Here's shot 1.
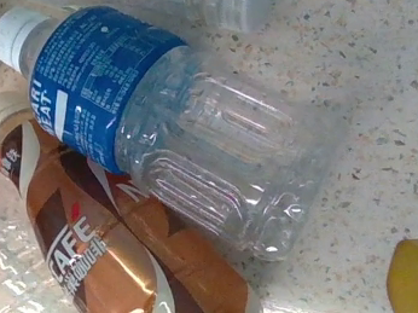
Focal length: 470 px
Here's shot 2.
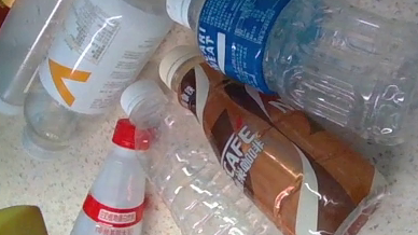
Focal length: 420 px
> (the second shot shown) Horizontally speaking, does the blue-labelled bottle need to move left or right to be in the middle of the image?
left
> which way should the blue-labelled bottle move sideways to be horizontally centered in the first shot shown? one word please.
right
